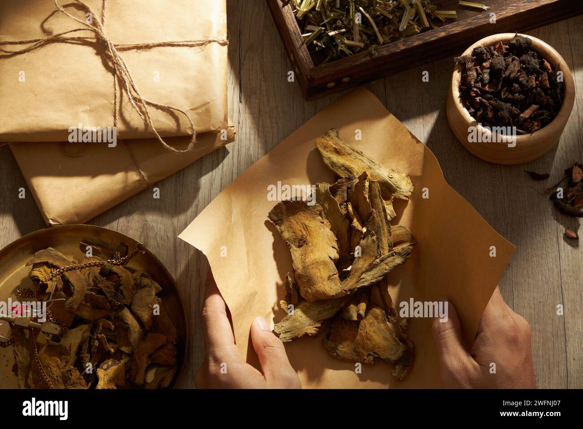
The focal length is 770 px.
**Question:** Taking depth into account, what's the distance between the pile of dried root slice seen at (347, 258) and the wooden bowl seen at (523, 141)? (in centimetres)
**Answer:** 16.3 centimetres

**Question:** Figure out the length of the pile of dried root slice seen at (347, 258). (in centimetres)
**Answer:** 17.9 centimetres

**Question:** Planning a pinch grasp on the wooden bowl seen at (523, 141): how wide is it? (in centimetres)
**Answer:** 10.2 centimetres

